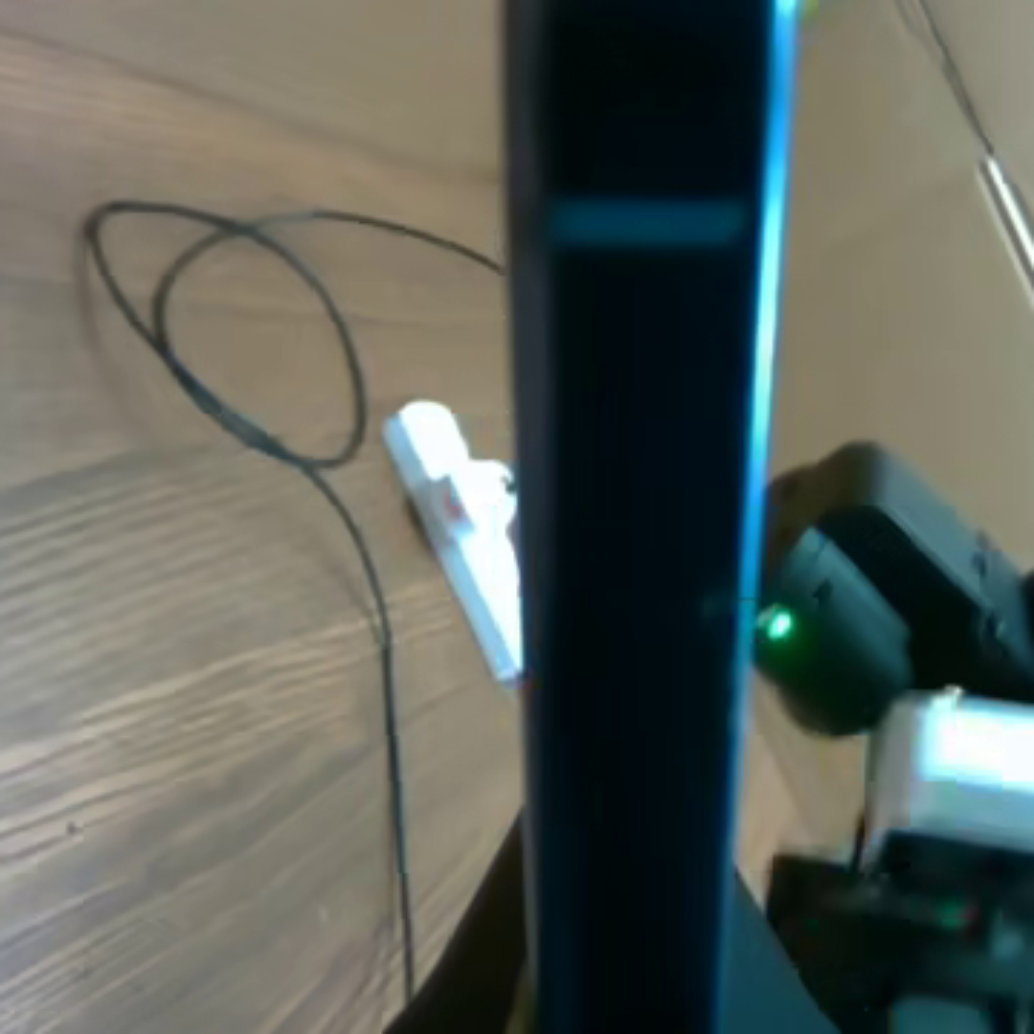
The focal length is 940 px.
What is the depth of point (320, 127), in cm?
75.0
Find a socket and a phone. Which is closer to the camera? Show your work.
Socket: pixel (458, 524), depth: about 64.3 cm
Phone: pixel (636, 432), depth: about 4.8 cm
Depths: 4.8 < 64.3
Answer: phone
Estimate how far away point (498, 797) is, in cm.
62.1
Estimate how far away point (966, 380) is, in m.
0.894
